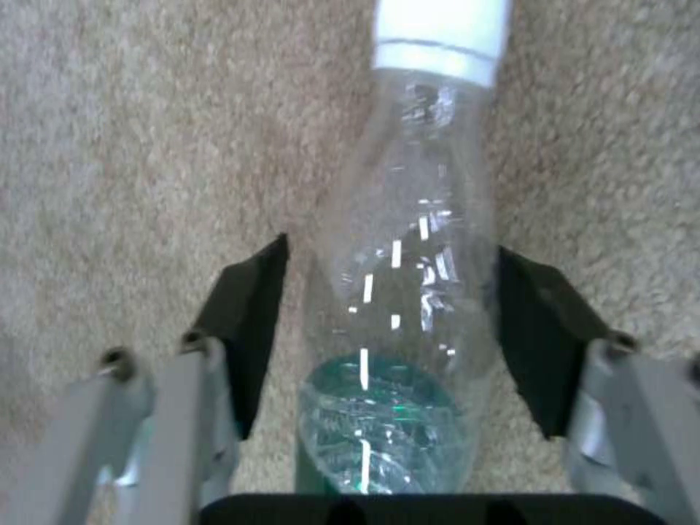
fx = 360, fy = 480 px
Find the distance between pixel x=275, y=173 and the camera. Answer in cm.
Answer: 14.9 cm.
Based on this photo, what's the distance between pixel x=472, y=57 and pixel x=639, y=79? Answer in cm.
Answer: 5.4 cm.
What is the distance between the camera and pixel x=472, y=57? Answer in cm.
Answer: 9.6 cm.
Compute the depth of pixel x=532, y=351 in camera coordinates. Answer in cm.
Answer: 9.6 cm.
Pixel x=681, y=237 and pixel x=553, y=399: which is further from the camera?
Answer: Pixel x=681, y=237.
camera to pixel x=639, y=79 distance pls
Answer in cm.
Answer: 10.5 cm.
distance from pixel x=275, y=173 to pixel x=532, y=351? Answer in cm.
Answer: 10.8 cm.
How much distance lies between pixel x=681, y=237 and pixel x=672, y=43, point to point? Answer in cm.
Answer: 4.5 cm.
